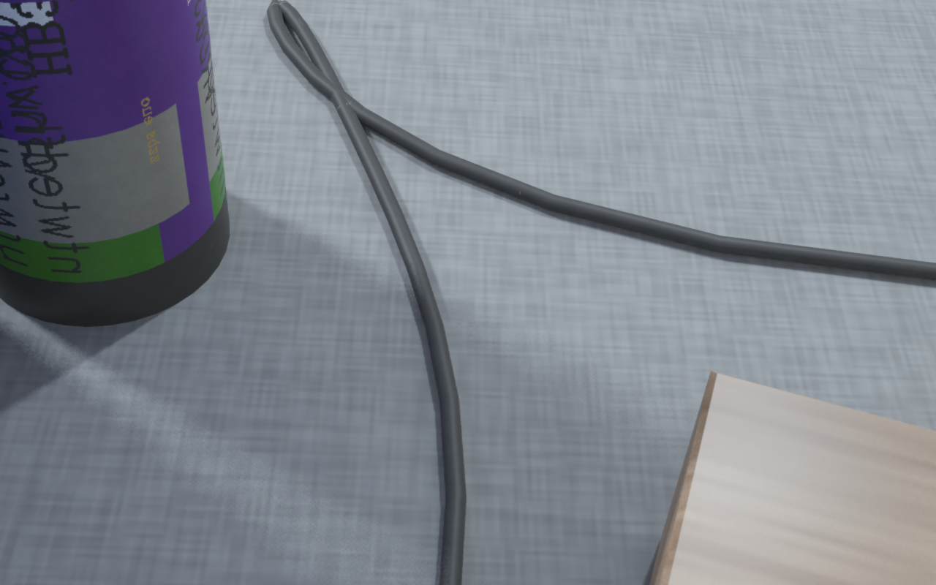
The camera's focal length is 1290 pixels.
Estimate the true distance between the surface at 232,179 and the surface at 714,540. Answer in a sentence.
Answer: Taking depth into account, the surface at 232,179 and the surface at 714,540 are 0.181 m apart.
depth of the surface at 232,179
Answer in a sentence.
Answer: The range from the camera to the surface at 232,179 is 0.338 m.
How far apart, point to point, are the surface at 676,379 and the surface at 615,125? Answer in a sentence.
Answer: A string stretched from the surface at 676,379 to the surface at 615,125 would measure 0.093 m.
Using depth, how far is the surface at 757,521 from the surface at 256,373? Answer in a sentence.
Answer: A string stretched from the surface at 757,521 to the surface at 256,373 would measure 0.130 m.
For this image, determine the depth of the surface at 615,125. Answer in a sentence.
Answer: The surface at 615,125 sits 0.363 m from the camera.
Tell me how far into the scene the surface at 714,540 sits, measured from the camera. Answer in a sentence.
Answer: In camera coordinates, the surface at 714,540 has a depth of 0.205 m.
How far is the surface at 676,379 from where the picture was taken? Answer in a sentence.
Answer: The surface at 676,379 has a depth from the camera of 0.300 m.
